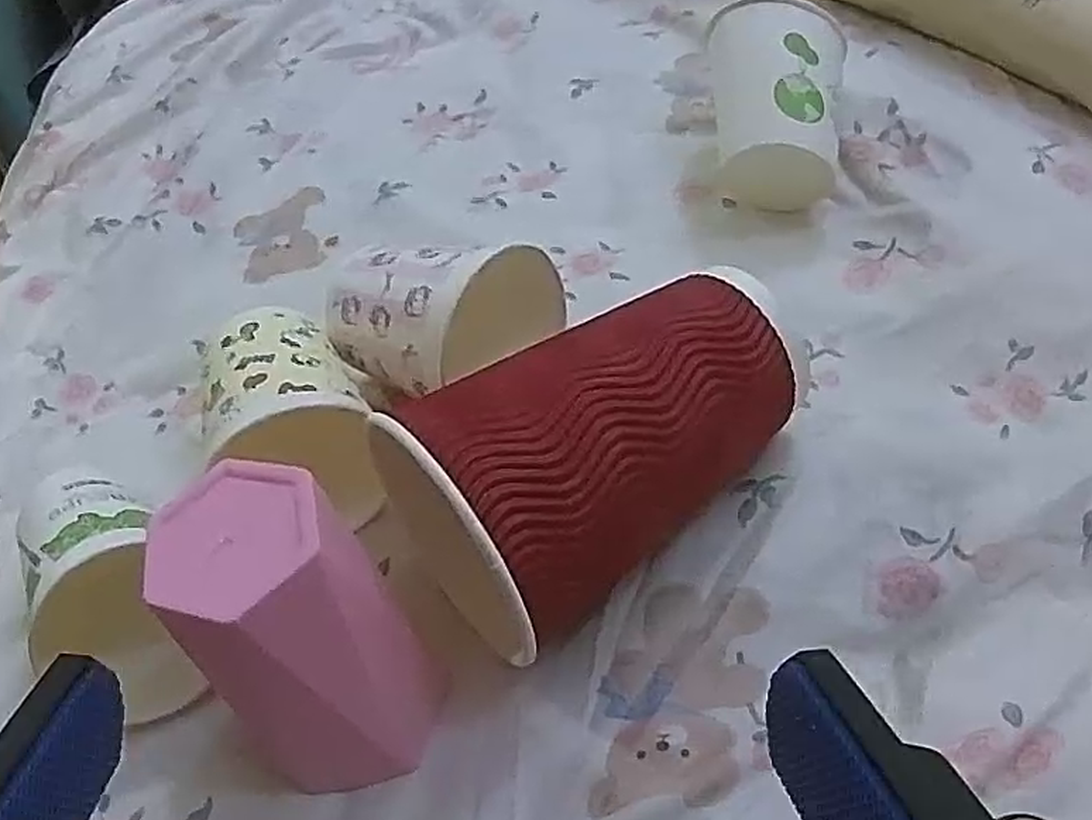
Question: Hey, which is nearer the camera, the yellow patterned cup at x=284, y=390 or the pink hexagonal cup at x=294, y=625?
Options: the yellow patterned cup | the pink hexagonal cup
Answer: the pink hexagonal cup

Question: Okay, the red ribbed cup at x=605, y=457 versus the green logo: which one's closer to the camera?
Options: the green logo | the red ribbed cup
Answer: the red ribbed cup

Question: For this photo, is the pink patterned cup at x=436, y=319 or the green-printed white cup at x=83, y=569 closer to the camera?
Options: the green-printed white cup | the pink patterned cup
Answer: the green-printed white cup

Question: Let's figure out how wide the pink hexagonal cup at x=294, y=625 is.
Options: 224 mm | 27 mm | 55 mm | 111 mm
Answer: 55 mm

Question: Determine the distance from the pink hexagonal cup at x=294, y=625 to the yellow patterned cup at x=284, y=390.
Options: 45 mm | 67 mm | 101 mm
Answer: 101 mm

